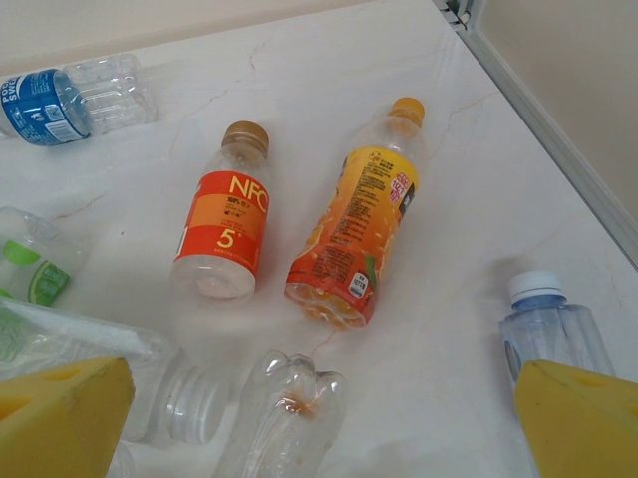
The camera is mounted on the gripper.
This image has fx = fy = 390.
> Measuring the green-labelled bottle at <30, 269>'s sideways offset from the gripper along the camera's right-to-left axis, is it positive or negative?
positive
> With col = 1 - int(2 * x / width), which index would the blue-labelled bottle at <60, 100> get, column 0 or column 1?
column 1
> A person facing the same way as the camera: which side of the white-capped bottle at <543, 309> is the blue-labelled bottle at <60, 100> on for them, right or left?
left
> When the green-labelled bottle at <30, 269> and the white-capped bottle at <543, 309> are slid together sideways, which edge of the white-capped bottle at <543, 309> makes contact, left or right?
left
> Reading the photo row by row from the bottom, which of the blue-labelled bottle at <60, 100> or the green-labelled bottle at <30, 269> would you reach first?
the green-labelled bottle
